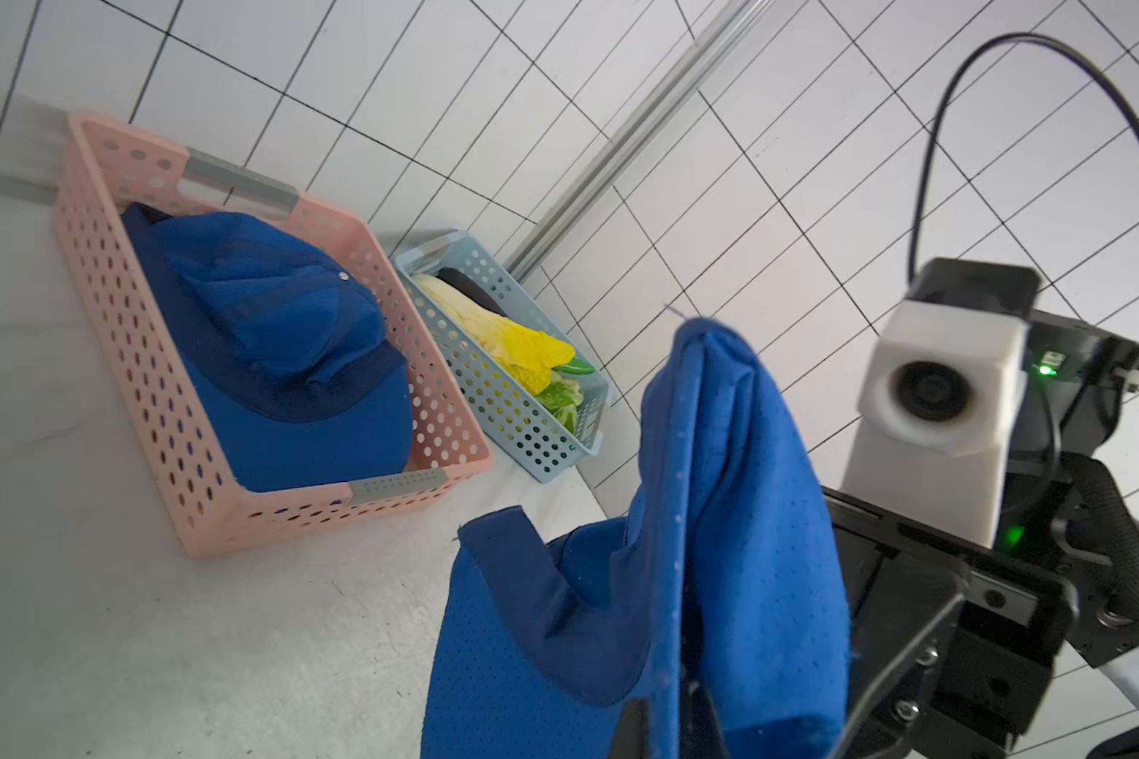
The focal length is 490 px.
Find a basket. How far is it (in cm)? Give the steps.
Location: (124, 167)
Edges: (111, 368), (383, 253)
Apparent span = sqrt((383 - 111)^2 + (368 - 253)^2) = 295 px
Physical span: about 22.6 cm
Distance from the camera = focal length * physical span / apparent span = 490 * 22.6 / 295 = 37.5 cm
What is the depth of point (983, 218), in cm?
55.8
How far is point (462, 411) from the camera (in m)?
0.446
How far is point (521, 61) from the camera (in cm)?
52.7
